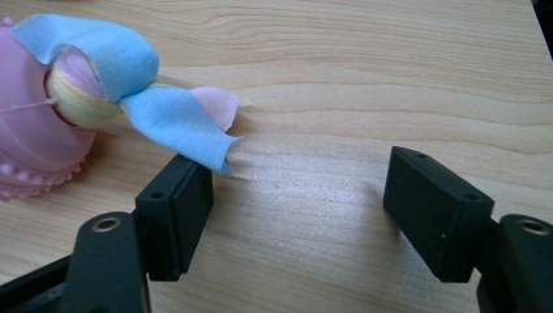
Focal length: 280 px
Operator: Give the depth of pixel (241,124) relative to the camera. In centimetres, please.
Robot: 12.0 cm
Operator: Give the depth of pixel (24,67) relative to the camera. In centimetres, please.
Robot: 7.5 cm
Operator: Give the depth of pixel (33,21) relative to the camera. In centimetres, please.
Robot: 8.1 cm
Operator: Give the depth of pixel (320,210) relative to the camera. In centimetres, please.
Robot: 10.2 cm
Operator: Give the depth of pixel (58,231) relative to the camera. In centimetres, please.
Robot: 9.8 cm
Operator: Give the depth of pixel (37,221) relative to the camera. In centimetres, please.
Robot: 10.0 cm
Operator: Estimate the true distance between pixel (37,221) and pixel (241,124). In centimetres, please.
Robot: 8.2 cm
